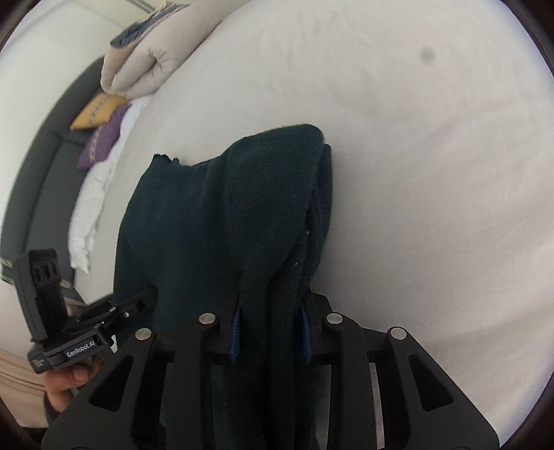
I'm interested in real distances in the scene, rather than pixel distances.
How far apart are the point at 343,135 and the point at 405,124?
45 mm

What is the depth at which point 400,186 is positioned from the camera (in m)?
0.104

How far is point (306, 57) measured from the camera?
197 mm

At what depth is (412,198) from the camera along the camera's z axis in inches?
3.86

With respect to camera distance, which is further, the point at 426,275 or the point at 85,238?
the point at 85,238

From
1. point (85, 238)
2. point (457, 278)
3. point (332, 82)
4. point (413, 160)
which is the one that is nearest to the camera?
point (457, 278)

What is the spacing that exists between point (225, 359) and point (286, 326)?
1.25 inches

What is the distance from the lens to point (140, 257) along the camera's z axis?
19.3 centimetres

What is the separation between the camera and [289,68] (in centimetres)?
20.8

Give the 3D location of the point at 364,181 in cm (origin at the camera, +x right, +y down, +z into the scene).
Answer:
(5.4, -3.1, 11.8)

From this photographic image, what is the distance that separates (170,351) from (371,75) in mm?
223

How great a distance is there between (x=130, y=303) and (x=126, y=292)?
26 mm

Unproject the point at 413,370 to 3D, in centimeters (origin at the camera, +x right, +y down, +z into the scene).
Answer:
(4.9, 4.8, 5.4)

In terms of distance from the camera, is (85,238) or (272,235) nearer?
(272,235)

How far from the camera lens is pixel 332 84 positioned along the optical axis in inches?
6.24

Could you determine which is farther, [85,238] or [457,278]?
[85,238]

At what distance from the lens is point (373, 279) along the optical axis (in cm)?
10.0

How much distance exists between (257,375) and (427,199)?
0.121 metres

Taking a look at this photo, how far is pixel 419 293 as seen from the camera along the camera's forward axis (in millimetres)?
84

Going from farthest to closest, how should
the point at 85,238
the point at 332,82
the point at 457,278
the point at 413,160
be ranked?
the point at 85,238
the point at 332,82
the point at 413,160
the point at 457,278

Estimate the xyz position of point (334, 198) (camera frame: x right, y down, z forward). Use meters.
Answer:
(0.037, -0.021, 0.128)

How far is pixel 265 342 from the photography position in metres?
0.088

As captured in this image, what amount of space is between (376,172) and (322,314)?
0.279ft
